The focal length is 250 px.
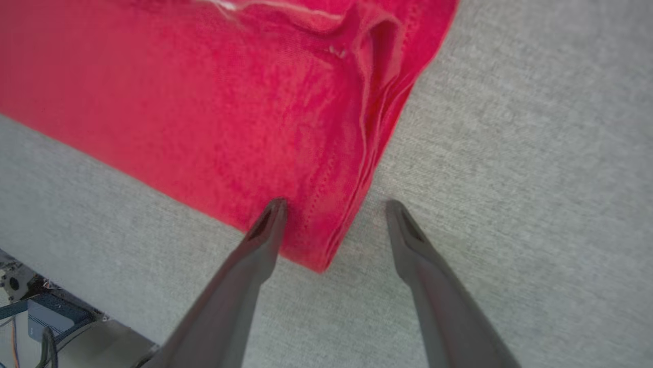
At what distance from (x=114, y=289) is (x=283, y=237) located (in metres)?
0.118

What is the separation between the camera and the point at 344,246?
108mm

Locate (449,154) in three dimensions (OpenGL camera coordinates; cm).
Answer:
(4.7, 1.1, -9.4)

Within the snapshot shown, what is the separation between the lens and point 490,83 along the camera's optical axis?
88 millimetres

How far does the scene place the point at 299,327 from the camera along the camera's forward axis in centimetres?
12.2

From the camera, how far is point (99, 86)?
107 mm

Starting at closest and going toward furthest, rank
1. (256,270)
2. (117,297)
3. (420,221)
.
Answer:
(256,270) < (420,221) < (117,297)

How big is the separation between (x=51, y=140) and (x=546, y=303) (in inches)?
9.54

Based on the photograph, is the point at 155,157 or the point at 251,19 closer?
the point at 251,19

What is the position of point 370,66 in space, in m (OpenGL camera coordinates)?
(0.016, 0.040, -0.086)

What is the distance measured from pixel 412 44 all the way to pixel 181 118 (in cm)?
9.5

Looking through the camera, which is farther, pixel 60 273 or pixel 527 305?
pixel 60 273

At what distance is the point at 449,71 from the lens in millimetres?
89

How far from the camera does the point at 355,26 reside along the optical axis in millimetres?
84

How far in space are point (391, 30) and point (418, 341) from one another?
12.9 centimetres

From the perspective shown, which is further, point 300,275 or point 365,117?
point 300,275

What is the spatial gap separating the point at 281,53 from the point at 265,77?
1.1cm

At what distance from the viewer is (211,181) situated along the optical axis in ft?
0.358

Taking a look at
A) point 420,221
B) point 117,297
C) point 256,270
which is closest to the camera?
point 256,270

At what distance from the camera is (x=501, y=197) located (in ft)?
0.309

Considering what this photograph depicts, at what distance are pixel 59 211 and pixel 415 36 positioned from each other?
19.6cm

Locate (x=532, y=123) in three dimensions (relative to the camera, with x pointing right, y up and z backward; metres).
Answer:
(0.075, 0.022, -0.088)

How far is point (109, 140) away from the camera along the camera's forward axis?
0.113 metres
